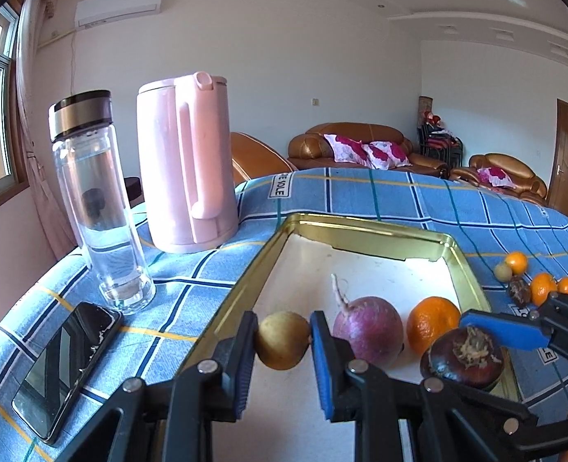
### I'd like the distance from the camera to the blue checked cloth seen at column 393, row 192.
a: 695 millimetres
b: 396 millimetres
b: 396 millimetres

### What is the Euclidean distance between pixel column 298, row 326 and the small yellow-brown fruit seen at column 282, row 339? No need to be exact.
10 millimetres

### What's the distance from my viewpoint to the gold-rimmed tray seen at column 249, row 279?
a: 298 millimetres
b: 197 millimetres
c: 131 millimetres
d: 87 millimetres
b: 197 millimetres

